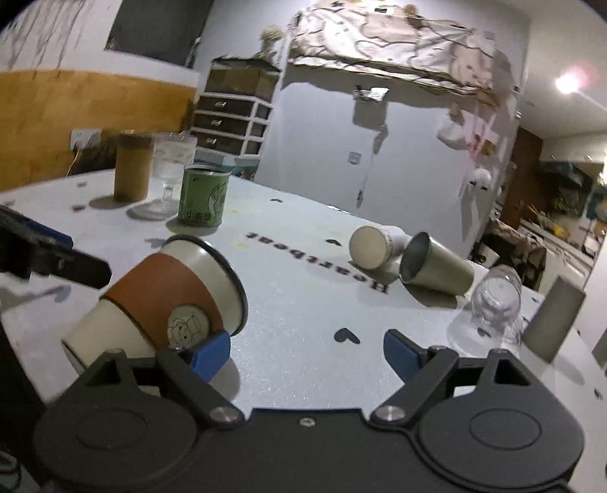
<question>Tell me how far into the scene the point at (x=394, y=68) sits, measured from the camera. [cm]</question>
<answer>94.2 centimeters</answer>
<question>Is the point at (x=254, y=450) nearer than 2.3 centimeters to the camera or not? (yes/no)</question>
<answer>no</answer>
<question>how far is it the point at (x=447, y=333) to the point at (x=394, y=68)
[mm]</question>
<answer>1130 millimeters</answer>
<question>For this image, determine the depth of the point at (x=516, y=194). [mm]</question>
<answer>2494 millimeters</answer>
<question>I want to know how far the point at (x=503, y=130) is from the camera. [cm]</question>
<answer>88.7 centimeters</answer>
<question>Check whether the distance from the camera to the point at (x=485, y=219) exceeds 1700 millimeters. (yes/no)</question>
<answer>no</answer>
